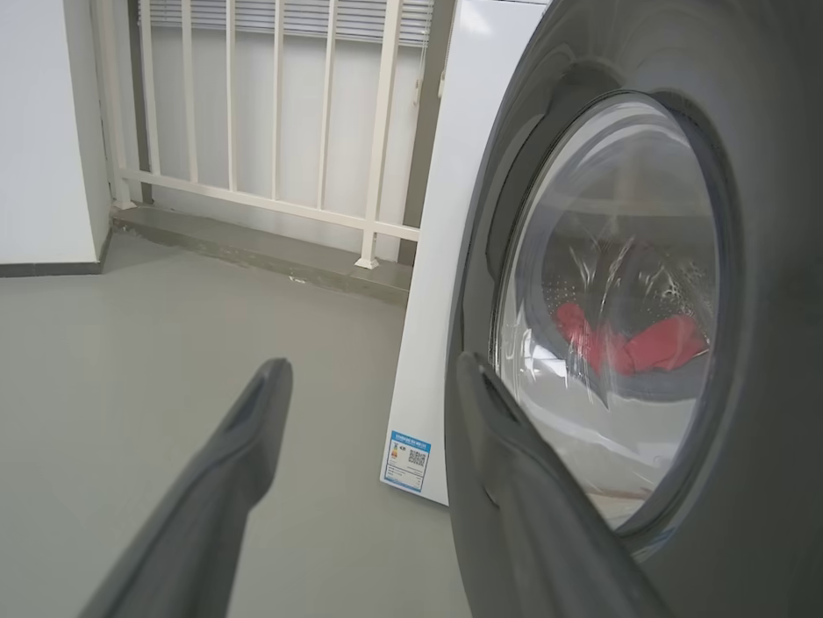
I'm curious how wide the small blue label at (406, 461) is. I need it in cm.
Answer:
It measures about 6.4 cm.
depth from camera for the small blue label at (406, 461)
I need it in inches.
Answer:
About 25.5 in.
